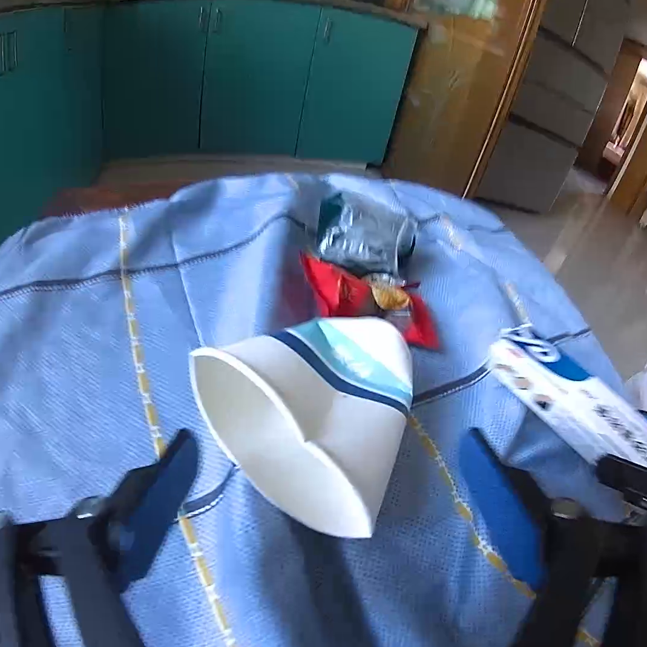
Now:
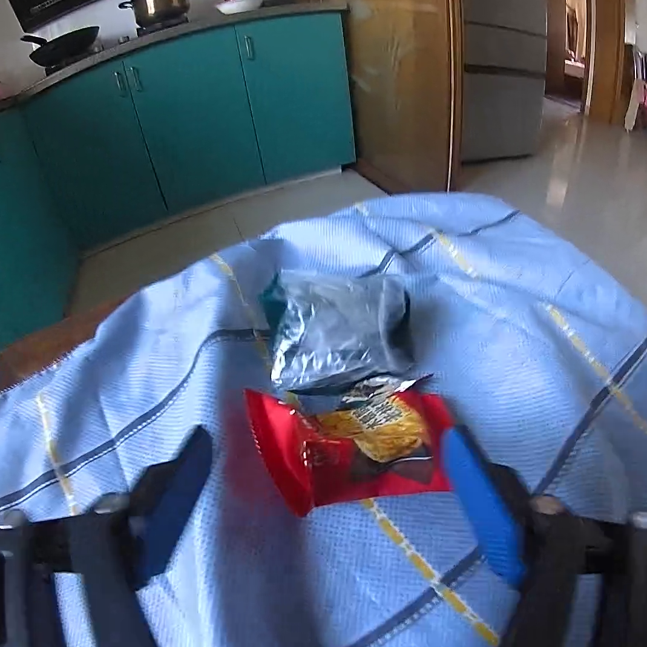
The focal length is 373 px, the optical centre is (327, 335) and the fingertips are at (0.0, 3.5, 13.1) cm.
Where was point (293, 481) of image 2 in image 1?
[325, 300]
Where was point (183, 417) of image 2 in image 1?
[246, 258]
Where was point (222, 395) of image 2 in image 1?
[281, 251]
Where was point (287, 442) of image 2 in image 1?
[323, 282]
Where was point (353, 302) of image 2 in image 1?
[386, 221]
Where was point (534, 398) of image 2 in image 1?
[481, 324]
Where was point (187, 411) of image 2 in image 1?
[251, 255]
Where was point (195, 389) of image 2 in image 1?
[260, 244]
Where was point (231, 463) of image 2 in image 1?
[282, 286]
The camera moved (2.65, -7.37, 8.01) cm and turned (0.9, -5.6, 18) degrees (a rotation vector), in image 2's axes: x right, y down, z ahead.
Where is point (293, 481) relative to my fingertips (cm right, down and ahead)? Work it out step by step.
Match in image 1: (325, 300)
Lens distortion: small
Corrected for the turn = (325, 300) rotated by (-0.9, 5.6, -18) degrees = (351, 302)
Disparity in y = 302 - 481 = -179 px
Pixels from centre = 302 - 335 = -33 px
Depth = (focal length * move down - pixels from centre * move ahead) / disparity = (373 * (-7.37) - (-33) * 8.01) / (-179) = (-2749.01 - (-264.33)) / (-179) = -2484.68 / (-179) = 13.9 cm
Right of the camera ≈ -1.3 cm
Down from the camera ≈ 5.8 cm
Offset = (right, down, depth) - fingertips = (-1.3, 5.8, 13.9) - (0.0, 3.5, 13.1) = (-1.3, 2.3, 0.8) cm
Would the fingertips close on that exact spot? no
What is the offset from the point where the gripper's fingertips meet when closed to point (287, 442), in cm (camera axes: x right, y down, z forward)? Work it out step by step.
Match in image 1: (323, 282)
Lens distortion: small
Corrected for the turn = (323, 282) rotated by (-0.9, 5.6, -18) degrees = (344, 286)
Disparity in y = 286 - 442 = -156 px
Pixels from centre = 286 - 335 = -49 px
Depth = (focal length * move down - pixels from centre * move ahead) / disparity = (373 * (-7.37) - (-49) * 8.01) / (-156) = (-2749.01 - (-392.49)) / (-156) = -2356.52 / (-156) = 15.1 cm
Right of the camera ≈ -1.7 cm
Down from the camera ≈ 4.5 cm
Offset = (right, down, depth) - fingertips = (-1.7, 4.5, 15.1) - (0.0, 3.5, 13.1) = (-1.7, 1.0, 2.0) cm
Would the fingertips close on that exact spot? no
